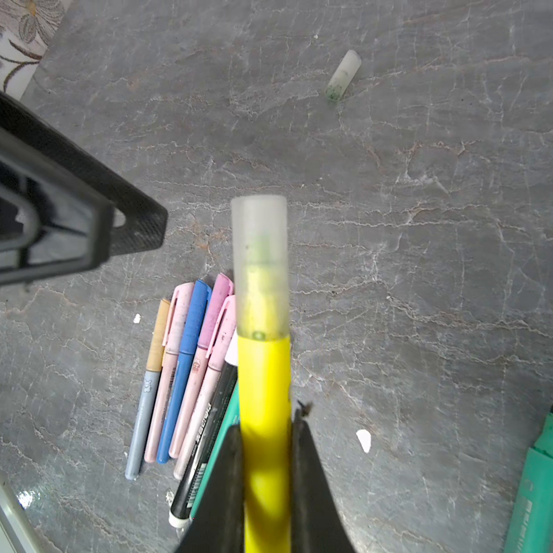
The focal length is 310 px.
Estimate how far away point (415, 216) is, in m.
0.22
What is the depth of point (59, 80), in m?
0.49
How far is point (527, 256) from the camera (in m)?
0.19
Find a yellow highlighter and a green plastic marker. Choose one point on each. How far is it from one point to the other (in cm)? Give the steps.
Yellow highlighter: at (259, 212), depth ≈ 8.0 cm
Green plastic marker: at (532, 525), depth ≈ 14.9 cm
Gap in the image plane ≈ 18.2 cm
Depth gap = 14.9 - 8.0 = 6.9 cm
Distance = √(gap in the image plane² + depth gap²) = √(18.2² + 6.9²) = 19.5 cm
